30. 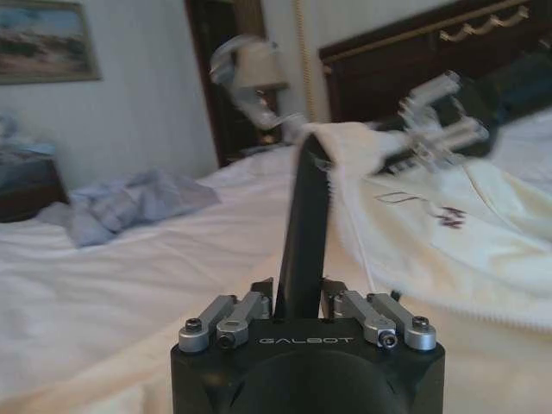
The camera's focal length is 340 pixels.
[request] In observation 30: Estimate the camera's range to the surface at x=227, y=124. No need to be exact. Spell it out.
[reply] Three hundred sixty centimetres.
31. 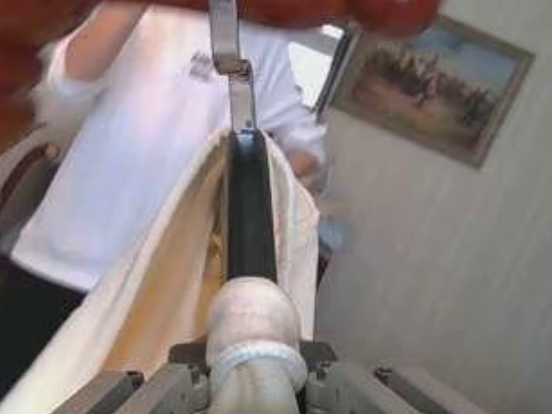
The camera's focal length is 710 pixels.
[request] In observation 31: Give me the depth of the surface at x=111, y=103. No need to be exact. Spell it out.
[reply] One hundred twenty-nine centimetres.
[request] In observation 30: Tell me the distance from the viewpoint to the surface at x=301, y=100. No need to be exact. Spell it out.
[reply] Two hundred fifty-five centimetres.
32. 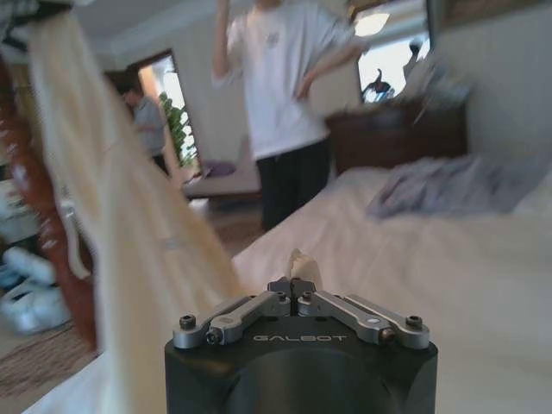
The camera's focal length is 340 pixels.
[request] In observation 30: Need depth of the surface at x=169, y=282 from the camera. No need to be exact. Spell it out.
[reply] Forty-nine centimetres.
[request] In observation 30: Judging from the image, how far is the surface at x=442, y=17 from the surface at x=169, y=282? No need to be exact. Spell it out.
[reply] One hundred eighty-three centimetres.
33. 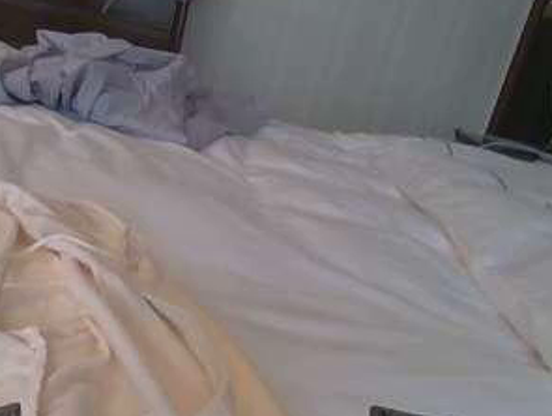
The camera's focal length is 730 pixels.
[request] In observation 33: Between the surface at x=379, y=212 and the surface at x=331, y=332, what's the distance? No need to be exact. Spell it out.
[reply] Forty-three centimetres.
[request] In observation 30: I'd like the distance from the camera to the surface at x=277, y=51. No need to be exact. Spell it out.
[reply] Two hundred sixty centimetres.
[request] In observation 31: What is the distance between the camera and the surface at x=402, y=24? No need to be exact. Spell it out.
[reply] Twenty-two centimetres.
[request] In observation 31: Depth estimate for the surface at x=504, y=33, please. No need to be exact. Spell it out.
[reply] Three hundred forty-six centimetres.
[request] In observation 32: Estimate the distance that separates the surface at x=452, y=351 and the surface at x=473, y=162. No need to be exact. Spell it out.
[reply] Eighty-five centimetres.
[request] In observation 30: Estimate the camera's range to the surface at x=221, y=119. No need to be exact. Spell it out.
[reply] Three hundred fifty-eight centimetres.
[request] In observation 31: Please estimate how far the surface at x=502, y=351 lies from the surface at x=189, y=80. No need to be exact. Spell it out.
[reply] Two hundred ninety-three centimetres.
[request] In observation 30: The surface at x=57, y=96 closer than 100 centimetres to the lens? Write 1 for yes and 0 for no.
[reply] 0
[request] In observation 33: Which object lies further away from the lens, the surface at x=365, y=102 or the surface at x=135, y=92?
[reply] The surface at x=365, y=102.
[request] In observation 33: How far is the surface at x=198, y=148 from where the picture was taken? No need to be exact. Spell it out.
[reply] One hundred twenty-two centimetres.
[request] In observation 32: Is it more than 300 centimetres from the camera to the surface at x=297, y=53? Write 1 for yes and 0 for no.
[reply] 0
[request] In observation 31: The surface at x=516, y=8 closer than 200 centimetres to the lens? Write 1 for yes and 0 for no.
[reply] 0
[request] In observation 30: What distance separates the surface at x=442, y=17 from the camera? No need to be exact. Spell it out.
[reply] One hundred sixty-four centimetres.
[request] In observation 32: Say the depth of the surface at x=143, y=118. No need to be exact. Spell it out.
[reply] Three hundred seventy centimetres.
